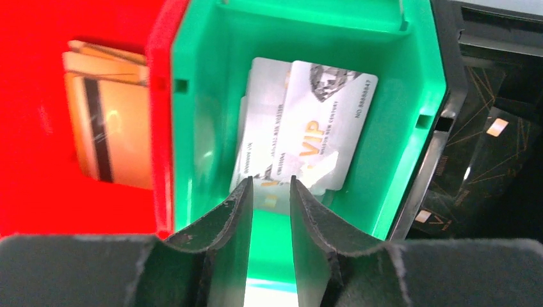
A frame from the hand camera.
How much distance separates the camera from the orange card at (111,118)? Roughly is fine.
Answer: Around 20 centimetres
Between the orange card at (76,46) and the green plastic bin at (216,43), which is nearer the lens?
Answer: The green plastic bin
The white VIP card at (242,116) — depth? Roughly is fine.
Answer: Around 19 centimetres
